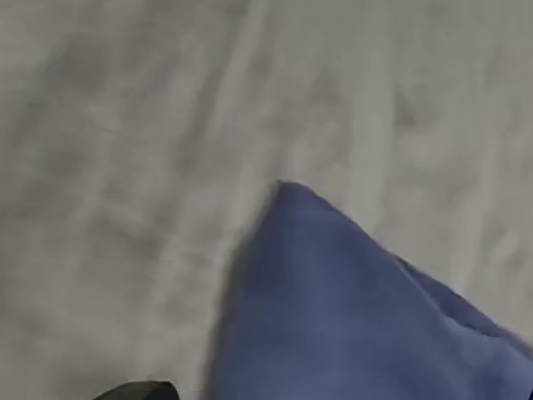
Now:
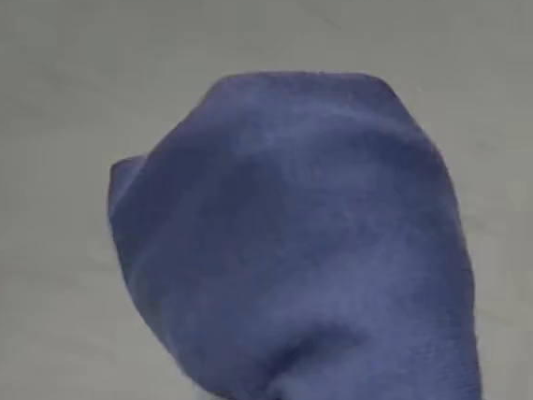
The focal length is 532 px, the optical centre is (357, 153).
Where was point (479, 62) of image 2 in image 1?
out of view
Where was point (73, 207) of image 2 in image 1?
out of view
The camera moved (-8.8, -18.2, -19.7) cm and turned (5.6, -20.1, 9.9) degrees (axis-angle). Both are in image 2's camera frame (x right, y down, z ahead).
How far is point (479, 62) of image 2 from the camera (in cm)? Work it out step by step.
Match in image 1: out of view, so can't triangulate
Estimated depth ≈ 48.2 cm
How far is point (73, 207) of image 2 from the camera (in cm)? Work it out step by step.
Match in image 1: out of view, so can't triangulate
Estimated depth ≈ 22.0 cm
